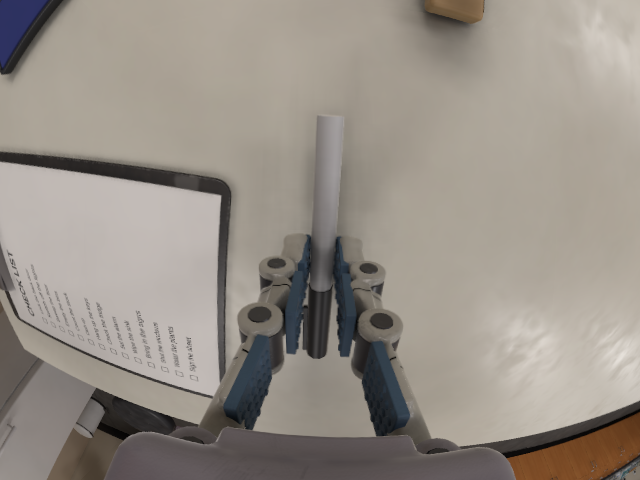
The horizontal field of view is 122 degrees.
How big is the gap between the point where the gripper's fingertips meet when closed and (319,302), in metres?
0.023

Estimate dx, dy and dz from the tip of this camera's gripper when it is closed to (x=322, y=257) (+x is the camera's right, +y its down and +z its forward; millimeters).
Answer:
(0, -7, 4)

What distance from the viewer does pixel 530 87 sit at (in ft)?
0.438

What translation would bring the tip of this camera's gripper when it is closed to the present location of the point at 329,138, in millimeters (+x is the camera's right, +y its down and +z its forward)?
(3, -57, -22)

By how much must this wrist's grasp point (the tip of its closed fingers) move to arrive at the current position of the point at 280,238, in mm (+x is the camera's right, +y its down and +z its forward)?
(-25, -16, 44)

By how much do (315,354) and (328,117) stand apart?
133 millimetres

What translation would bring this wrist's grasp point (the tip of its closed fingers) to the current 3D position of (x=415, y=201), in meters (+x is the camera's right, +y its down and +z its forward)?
(0.056, -0.038, 0.031)

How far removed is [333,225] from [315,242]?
12 mm

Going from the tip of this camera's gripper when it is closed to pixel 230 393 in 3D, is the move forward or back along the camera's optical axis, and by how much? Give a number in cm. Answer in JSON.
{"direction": "back", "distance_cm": 7.3}

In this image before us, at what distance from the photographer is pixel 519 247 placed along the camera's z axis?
0.182 metres

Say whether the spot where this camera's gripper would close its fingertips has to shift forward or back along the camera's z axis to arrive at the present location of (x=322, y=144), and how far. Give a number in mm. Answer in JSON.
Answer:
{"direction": "back", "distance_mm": 20}

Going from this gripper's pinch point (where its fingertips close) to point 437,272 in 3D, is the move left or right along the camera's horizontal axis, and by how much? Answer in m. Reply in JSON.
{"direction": "right", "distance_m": 0.079}

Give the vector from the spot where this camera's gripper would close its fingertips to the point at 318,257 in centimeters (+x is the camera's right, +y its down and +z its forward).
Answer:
(-0.2, -0.7, 0.4)

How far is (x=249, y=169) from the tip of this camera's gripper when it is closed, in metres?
0.073

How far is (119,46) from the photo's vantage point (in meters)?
0.128

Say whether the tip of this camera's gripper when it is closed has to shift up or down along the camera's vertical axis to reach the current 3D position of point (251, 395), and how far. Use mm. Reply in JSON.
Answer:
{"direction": "down", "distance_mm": 28}

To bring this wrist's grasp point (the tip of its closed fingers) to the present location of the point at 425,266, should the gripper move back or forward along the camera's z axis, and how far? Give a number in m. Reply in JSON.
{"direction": "forward", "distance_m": 0.051}

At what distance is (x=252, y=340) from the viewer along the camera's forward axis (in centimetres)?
8.5

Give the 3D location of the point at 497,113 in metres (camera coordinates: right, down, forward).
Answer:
(0.104, -0.074, 0.143)
